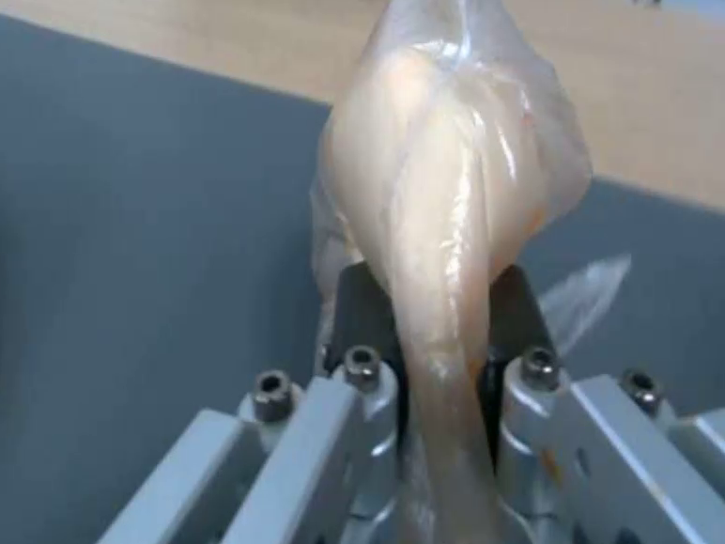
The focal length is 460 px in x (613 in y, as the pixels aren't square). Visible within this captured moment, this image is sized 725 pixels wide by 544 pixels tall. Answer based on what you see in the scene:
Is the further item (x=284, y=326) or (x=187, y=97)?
(x=187, y=97)

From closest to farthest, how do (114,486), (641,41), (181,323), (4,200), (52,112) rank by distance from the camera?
(114,486) → (181,323) → (4,200) → (52,112) → (641,41)

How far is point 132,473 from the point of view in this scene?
0.14 m

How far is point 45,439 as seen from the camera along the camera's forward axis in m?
0.14

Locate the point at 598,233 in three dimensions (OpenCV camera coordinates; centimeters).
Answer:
(10.9, -1.3, 20.5)

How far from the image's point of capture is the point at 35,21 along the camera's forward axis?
29.8cm

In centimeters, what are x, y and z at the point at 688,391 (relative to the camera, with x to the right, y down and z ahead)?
(11.9, 3.3, 16.1)

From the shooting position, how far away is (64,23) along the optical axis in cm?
29.9

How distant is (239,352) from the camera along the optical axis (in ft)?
0.54

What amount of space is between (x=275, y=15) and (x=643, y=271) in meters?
0.26

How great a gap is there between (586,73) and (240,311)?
10.18 inches

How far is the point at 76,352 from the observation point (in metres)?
0.16

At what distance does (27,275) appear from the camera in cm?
17.9

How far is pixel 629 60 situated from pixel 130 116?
1.064ft

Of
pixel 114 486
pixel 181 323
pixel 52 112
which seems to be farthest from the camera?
pixel 52 112

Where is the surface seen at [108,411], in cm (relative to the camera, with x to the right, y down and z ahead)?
(-8.1, 3.3, 14.9)

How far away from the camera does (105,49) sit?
278 mm

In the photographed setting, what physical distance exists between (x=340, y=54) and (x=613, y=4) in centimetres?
25.3

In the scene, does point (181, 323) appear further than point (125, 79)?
No

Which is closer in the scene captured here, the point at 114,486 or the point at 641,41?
the point at 114,486

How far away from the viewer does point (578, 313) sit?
6.84 inches

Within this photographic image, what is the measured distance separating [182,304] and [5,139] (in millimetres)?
129

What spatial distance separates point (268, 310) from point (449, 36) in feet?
0.32
